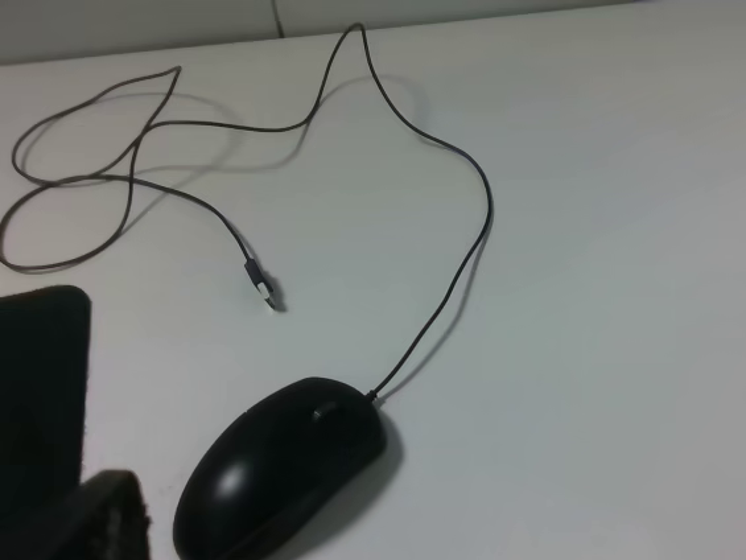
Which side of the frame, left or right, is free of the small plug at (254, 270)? right
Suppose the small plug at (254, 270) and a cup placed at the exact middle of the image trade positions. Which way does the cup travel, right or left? left
